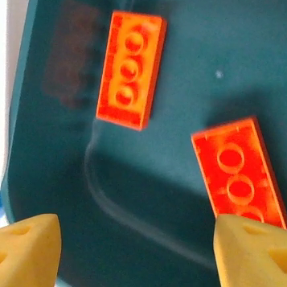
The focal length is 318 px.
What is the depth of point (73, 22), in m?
0.17
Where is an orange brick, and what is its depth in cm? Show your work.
Pixel: (239, 171)
Opposite edges: (207, 191), (272, 172)
Span in the image = sqrt((272 - 207)**2 + (191 - 172)**2) = 68 px
True span ~ 3.3 cm
Distance = focal length * true span / span in the image = 318 * 3.3 / 68 = 15.4 cm
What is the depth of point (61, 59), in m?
0.17
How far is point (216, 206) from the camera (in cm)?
16.0
